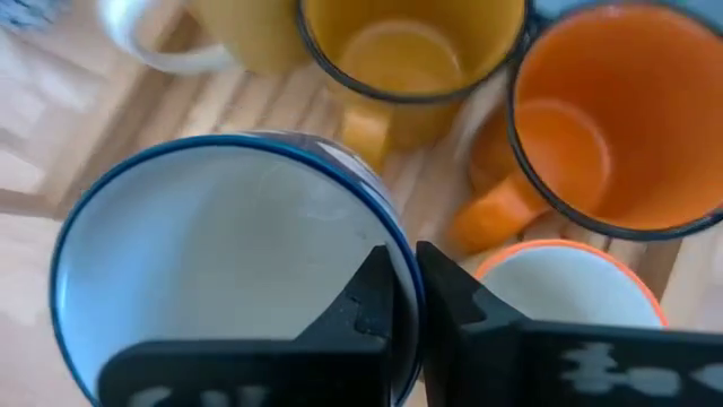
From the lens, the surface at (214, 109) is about 267 mm away.
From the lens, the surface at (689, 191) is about 161 mm away.
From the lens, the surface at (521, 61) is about 159 mm away.
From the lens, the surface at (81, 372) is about 95 mm away.
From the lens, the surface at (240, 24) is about 211 mm away.
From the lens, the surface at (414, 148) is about 253 mm away.
